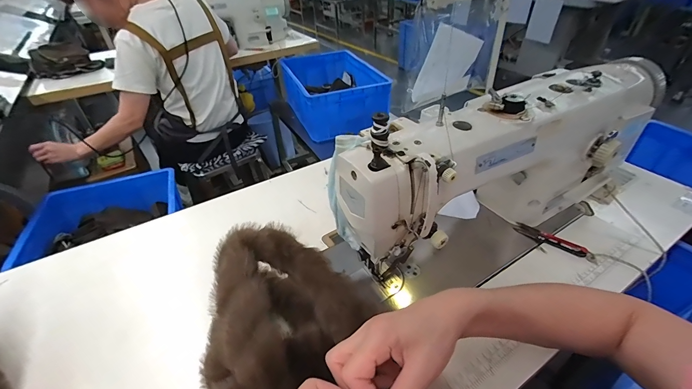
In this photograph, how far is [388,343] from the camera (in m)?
0.263

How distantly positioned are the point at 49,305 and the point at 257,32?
147.4cm

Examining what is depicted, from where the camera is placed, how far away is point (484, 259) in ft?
1.950

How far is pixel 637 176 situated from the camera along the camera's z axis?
63.5cm

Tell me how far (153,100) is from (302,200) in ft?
2.809

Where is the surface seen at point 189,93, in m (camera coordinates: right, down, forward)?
(-0.528, -0.342, 1.063)

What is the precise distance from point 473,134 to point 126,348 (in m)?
0.529

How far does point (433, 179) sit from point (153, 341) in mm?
436

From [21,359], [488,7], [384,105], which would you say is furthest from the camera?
[384,105]

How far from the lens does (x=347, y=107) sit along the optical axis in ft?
4.028

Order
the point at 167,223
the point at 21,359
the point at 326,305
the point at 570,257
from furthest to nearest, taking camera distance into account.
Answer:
the point at 167,223 > the point at 570,257 > the point at 21,359 > the point at 326,305

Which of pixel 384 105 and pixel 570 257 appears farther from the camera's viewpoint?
pixel 384 105

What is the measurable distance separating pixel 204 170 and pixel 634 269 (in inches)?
49.89

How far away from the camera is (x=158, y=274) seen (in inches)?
20.86

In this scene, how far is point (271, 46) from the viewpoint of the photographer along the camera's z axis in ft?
5.128

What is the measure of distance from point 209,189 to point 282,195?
76.3 centimetres

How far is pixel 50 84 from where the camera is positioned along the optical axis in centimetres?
124.9

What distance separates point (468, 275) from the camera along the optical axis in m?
0.623

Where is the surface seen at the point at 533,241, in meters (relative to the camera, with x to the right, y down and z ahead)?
(0.312, 0.078, 0.525)

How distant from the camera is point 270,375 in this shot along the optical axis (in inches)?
10.76

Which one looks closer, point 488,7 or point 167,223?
point 167,223

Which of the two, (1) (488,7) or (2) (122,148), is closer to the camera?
(1) (488,7)

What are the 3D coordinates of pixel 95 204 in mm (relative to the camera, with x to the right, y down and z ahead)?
(-802, 31, 1007)
